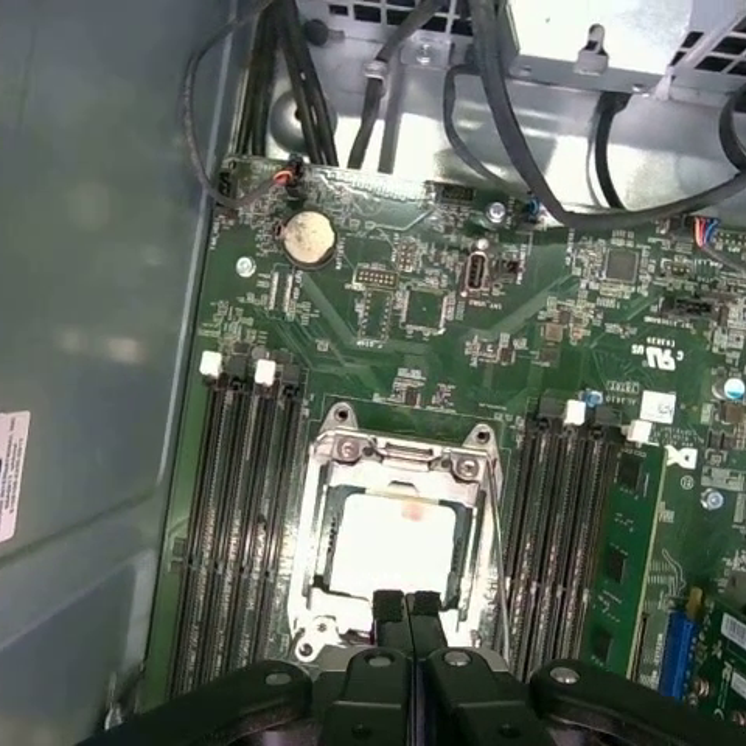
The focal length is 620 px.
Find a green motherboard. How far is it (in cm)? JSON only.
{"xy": [449, 317], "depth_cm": 24.3}
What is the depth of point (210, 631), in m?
0.241
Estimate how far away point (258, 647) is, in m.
0.241
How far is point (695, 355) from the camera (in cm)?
24.1
